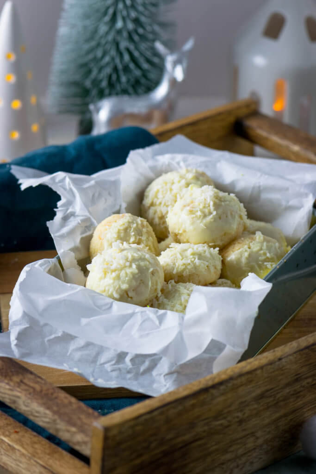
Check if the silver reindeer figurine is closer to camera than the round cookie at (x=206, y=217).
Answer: Nope.
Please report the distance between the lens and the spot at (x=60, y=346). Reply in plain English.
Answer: I'd say 46.4 cm.
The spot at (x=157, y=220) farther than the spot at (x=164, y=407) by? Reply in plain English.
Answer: Roughly 13.3 cm farther from the camera.
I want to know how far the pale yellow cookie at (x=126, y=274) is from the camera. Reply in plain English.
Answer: That's 46.8 cm.
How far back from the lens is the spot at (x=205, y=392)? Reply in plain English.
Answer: Its depth is about 42.4 cm.
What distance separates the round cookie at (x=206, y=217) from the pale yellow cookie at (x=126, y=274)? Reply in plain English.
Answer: Looks like 6.7 cm.
